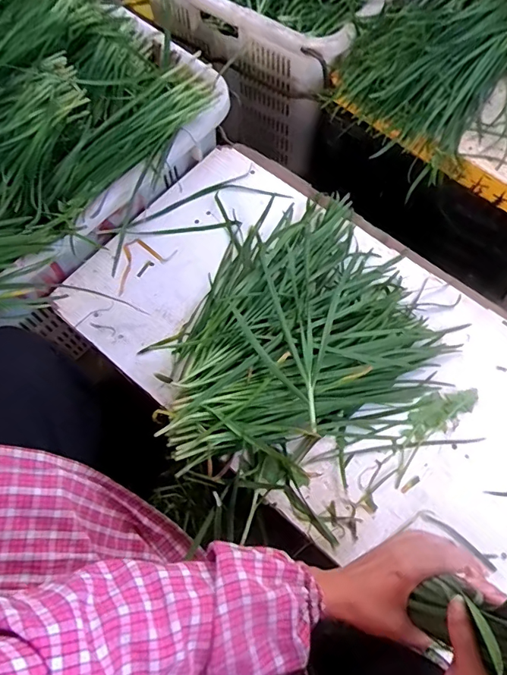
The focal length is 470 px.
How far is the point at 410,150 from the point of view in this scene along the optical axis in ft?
2.359

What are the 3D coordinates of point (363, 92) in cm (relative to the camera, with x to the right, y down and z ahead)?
(17.5, -39.2, 74.2)

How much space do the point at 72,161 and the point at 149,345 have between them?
0.267 metres

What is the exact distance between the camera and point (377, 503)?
53.3 cm

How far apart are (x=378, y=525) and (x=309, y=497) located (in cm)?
8.2

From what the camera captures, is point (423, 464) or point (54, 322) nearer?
point (423, 464)

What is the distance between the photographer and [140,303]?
63.1 centimetres

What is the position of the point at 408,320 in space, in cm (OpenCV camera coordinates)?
(20.4, -2.2, 61.0)

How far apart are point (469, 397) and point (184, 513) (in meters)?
0.468

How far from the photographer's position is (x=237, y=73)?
870mm

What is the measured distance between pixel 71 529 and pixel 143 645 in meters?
0.156

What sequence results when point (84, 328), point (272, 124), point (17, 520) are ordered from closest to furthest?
1. point (17, 520)
2. point (84, 328)
3. point (272, 124)

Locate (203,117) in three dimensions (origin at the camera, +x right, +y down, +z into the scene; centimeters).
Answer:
(-7.0, -31.3, 65.9)

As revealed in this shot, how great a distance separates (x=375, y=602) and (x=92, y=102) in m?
0.699

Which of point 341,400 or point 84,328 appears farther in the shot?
point 84,328

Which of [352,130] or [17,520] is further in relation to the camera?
[352,130]

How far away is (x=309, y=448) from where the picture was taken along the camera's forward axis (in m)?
0.556

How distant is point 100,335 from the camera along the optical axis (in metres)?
0.618

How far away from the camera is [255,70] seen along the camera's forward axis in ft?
2.771

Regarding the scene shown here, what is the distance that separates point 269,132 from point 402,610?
0.876 metres

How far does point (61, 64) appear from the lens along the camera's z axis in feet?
2.186

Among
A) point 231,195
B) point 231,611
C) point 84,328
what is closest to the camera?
point 231,611

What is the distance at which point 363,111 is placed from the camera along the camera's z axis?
0.736m
